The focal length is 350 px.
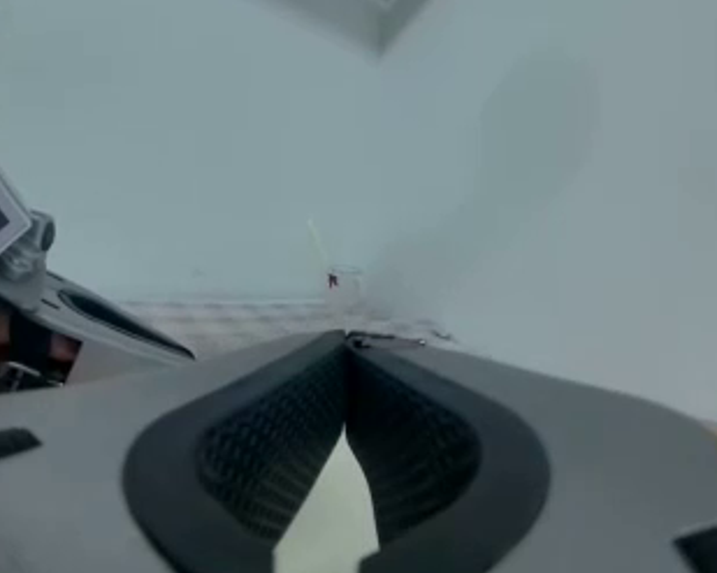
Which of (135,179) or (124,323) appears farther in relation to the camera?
(135,179)

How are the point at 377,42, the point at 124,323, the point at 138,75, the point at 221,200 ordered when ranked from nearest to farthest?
the point at 124,323 → the point at 138,75 → the point at 221,200 → the point at 377,42

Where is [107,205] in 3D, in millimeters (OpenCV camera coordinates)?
(-462, -119, 553)

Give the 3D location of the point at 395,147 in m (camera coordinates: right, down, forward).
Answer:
(0.095, -0.337, 0.811)

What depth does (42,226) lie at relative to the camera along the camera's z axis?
0.160m

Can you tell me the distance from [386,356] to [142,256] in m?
0.668

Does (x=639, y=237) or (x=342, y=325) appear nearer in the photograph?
(x=639, y=237)

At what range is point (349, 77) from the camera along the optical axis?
798 millimetres

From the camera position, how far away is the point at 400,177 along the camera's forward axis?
2.644 ft

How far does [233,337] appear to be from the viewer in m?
0.561

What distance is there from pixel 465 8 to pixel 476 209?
491 millimetres

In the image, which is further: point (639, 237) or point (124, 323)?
point (639, 237)

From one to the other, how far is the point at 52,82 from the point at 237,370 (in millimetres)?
701

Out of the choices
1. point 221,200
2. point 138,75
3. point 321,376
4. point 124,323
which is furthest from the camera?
point 221,200

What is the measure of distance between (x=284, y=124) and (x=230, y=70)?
0.172 metres

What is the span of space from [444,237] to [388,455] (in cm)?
66.1

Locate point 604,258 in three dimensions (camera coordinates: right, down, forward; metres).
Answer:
(0.386, -0.020, 0.500)

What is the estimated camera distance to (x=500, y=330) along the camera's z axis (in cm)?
64.3

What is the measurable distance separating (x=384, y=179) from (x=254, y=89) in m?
0.386

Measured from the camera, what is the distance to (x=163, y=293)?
66.3cm

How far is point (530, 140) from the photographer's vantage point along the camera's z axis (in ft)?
1.863

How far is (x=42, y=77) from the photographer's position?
1.331 ft

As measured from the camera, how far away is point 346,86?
80.0 cm
